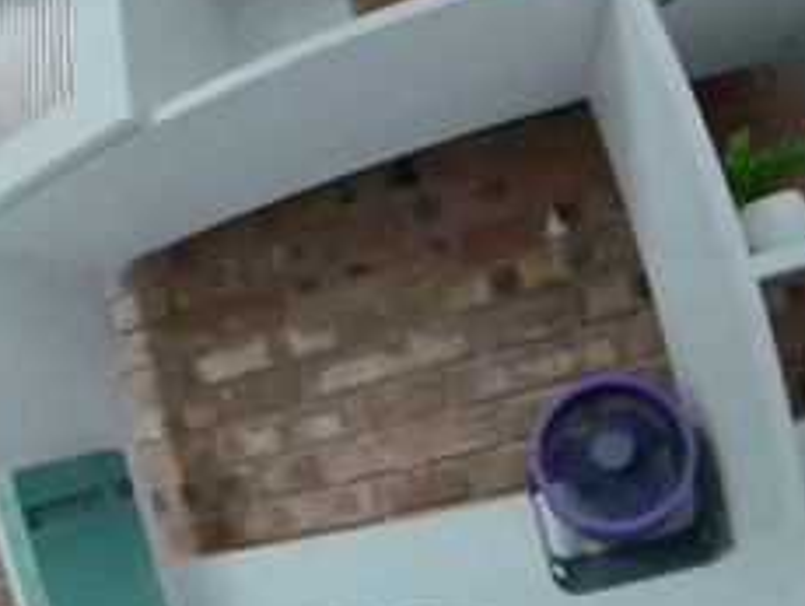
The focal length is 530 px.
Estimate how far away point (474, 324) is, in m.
0.669
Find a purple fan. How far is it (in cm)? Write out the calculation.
Position in the image: (617, 453)
Opposite edges: (533, 460), (694, 460)
Span in pixels = 694 - 533 = 161 px
True span: about 14.7 cm
Distance from the camera = focal length * true span / span in pixels = 530 * 14.7 / 161 = 48.4 cm
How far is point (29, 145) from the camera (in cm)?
41.3
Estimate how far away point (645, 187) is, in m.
0.459
